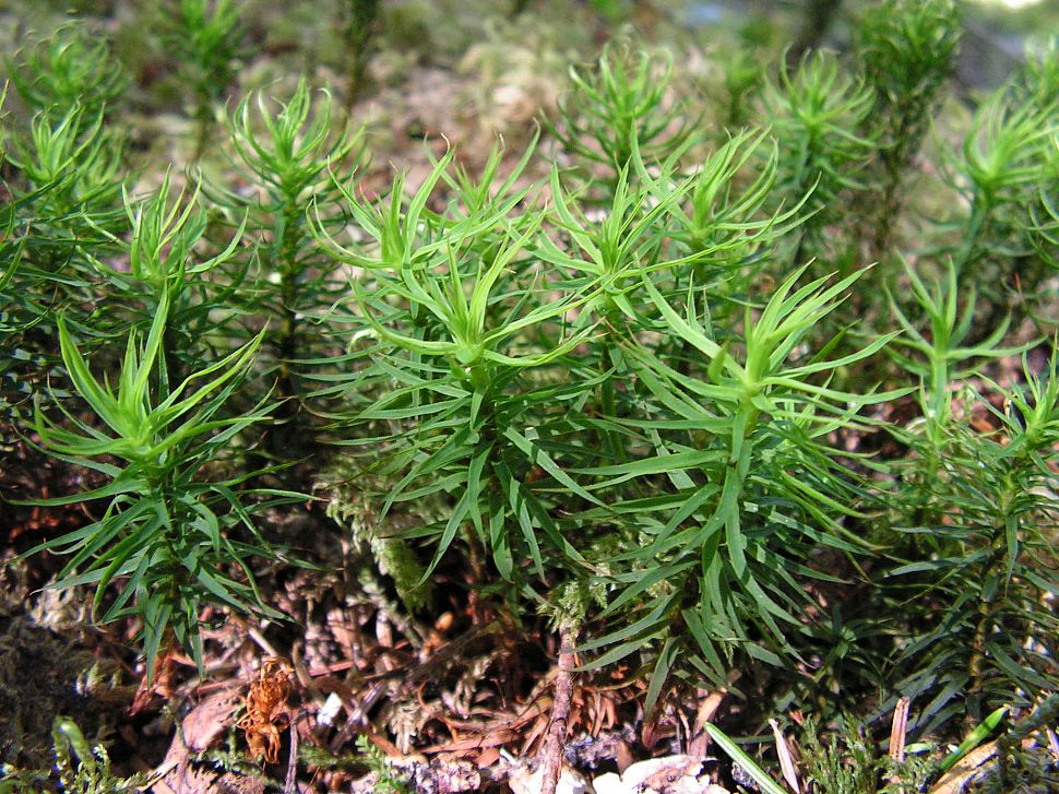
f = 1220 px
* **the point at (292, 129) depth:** 20 cm
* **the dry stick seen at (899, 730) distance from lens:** 19 cm
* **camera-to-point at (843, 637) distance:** 20 cm
